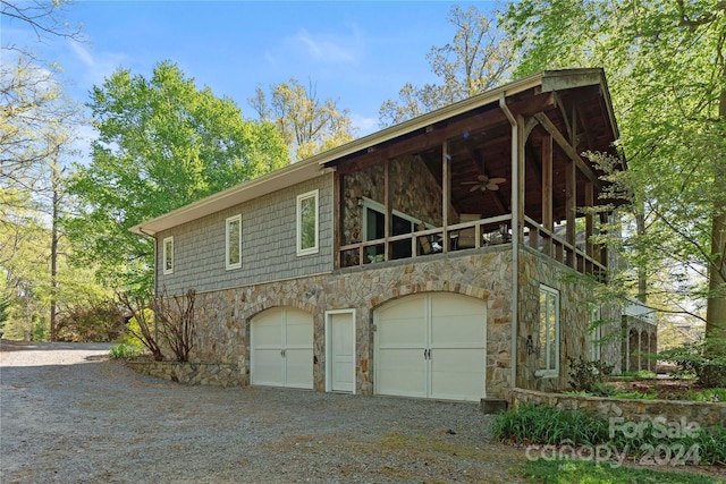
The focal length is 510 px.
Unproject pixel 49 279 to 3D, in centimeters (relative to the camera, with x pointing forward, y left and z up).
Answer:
(2628, 1623, -194)

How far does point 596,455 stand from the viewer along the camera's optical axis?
5184 millimetres

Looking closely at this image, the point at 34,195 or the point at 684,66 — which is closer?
the point at 684,66

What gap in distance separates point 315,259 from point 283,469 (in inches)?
264

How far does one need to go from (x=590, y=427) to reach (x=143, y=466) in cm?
465

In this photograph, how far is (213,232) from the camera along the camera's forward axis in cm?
1423

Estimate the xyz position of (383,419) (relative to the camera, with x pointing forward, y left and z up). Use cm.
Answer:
(712, -29, -250)

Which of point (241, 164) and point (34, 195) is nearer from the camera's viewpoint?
point (34, 195)

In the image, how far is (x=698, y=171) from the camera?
735cm

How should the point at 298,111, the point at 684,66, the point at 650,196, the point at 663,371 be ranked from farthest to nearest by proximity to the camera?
the point at 298,111, the point at 663,371, the point at 684,66, the point at 650,196

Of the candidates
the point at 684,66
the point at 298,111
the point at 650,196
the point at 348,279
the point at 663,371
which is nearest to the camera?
the point at 650,196

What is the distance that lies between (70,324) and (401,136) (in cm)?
1913

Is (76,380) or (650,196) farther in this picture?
(76,380)

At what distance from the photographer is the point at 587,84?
8.70 m

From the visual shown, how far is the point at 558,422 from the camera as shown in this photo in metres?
5.73

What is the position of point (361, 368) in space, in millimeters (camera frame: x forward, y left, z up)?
(9883, 33, -2472)

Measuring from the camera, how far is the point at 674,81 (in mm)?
12086

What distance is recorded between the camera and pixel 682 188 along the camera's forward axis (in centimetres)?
696

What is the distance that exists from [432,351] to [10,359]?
12279 millimetres

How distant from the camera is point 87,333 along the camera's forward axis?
21703 millimetres

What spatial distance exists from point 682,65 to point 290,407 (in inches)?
491

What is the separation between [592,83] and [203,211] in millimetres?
10128

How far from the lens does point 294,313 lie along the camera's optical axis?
11672 millimetres
